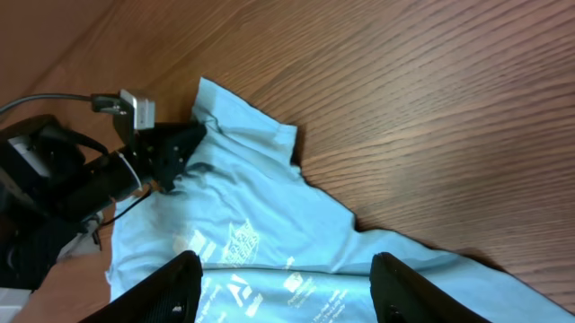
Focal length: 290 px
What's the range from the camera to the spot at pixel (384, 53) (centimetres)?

Estimated at 31.5 centimetres.

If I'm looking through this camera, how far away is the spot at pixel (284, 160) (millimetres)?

I'd say 389 millimetres.

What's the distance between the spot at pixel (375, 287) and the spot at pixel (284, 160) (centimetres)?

Around 30.1 centimetres.

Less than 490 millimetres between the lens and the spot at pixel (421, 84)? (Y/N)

Y

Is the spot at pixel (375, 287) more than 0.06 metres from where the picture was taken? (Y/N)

Y

